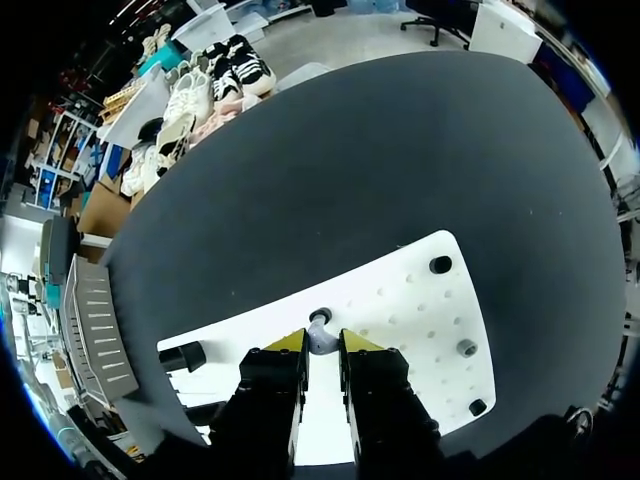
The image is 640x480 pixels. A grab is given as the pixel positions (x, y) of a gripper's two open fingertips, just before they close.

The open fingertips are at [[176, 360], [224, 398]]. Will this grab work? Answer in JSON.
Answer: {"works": false, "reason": "misses"}

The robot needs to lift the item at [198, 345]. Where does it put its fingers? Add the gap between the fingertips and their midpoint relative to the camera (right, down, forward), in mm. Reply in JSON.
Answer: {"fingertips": [[179, 330], [230, 369]], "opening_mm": 62, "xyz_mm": [-100, 81, 139]}

